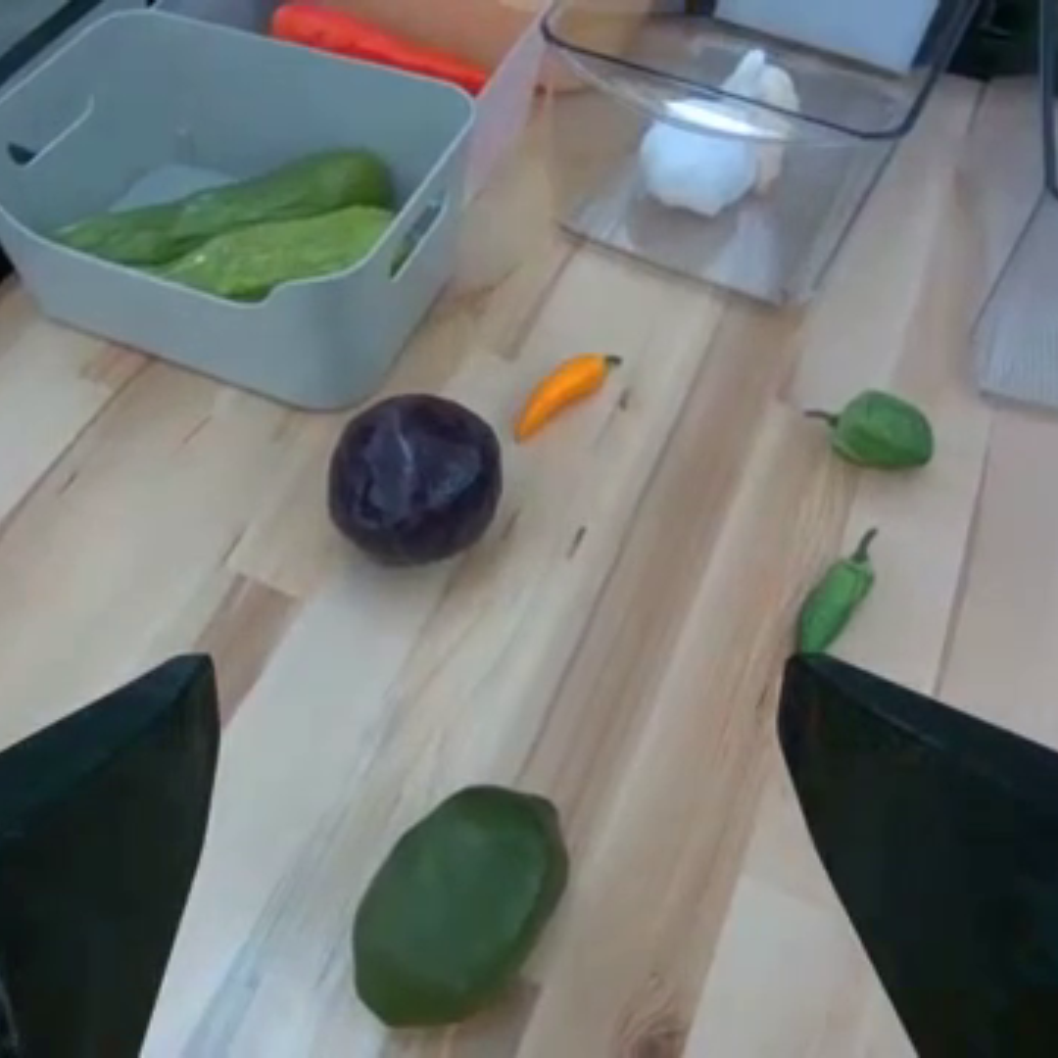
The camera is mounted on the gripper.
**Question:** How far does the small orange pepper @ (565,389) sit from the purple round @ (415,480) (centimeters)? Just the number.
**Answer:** 11

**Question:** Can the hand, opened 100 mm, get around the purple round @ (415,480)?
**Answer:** yes

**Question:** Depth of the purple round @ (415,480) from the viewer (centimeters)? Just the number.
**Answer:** 33

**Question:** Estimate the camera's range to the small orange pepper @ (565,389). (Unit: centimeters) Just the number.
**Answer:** 41

